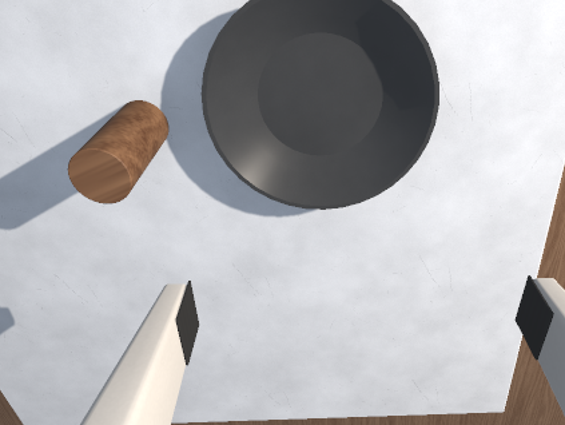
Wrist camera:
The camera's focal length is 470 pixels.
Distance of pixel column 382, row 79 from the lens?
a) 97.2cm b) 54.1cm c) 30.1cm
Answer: c
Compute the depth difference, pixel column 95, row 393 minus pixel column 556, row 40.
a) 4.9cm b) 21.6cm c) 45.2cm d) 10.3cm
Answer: b
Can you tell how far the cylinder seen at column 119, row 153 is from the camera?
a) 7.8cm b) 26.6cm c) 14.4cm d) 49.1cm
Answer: b
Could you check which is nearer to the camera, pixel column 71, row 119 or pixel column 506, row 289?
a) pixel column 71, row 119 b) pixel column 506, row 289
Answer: a
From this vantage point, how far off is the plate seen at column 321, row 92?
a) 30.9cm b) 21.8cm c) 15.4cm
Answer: a
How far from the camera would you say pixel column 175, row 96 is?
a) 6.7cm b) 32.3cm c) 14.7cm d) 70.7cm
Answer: b
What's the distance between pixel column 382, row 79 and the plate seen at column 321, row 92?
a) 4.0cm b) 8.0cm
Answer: a
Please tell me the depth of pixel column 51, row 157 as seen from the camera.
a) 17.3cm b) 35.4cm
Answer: b
